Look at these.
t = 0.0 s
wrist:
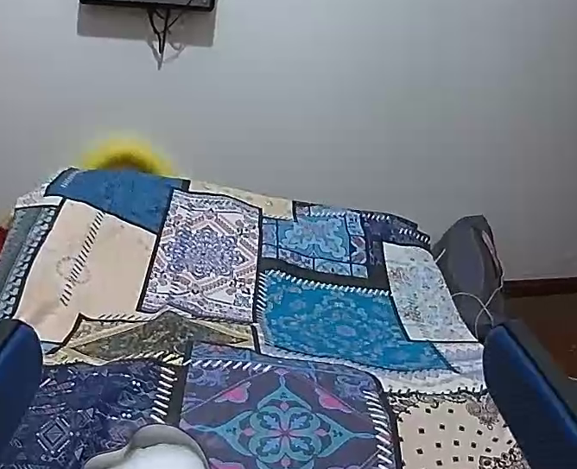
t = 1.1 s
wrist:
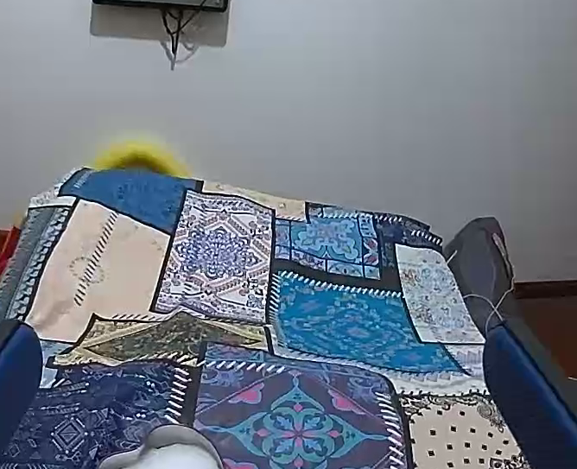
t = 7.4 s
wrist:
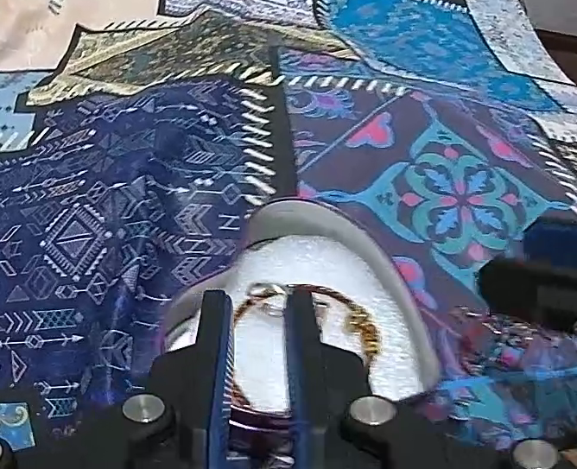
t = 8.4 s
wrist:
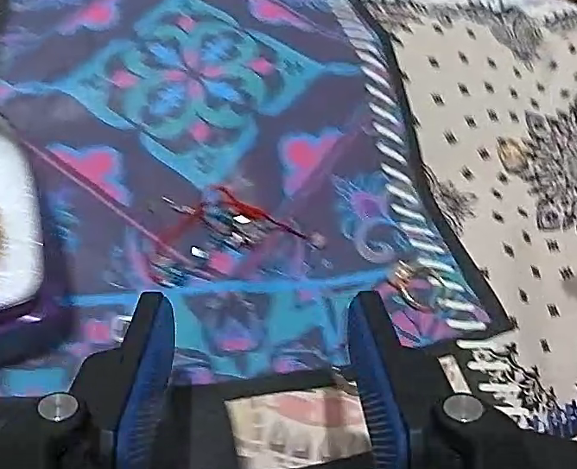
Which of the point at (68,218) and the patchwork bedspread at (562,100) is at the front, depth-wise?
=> It's the point at (68,218).
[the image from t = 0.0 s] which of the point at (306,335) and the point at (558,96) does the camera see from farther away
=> The point at (558,96), by depth.
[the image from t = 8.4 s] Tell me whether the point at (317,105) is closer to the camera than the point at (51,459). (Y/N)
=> N
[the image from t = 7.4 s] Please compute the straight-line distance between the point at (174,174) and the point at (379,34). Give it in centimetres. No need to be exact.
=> Close to 37 cm.
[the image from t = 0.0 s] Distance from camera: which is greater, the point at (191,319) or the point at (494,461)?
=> The point at (191,319) is the more distant one.
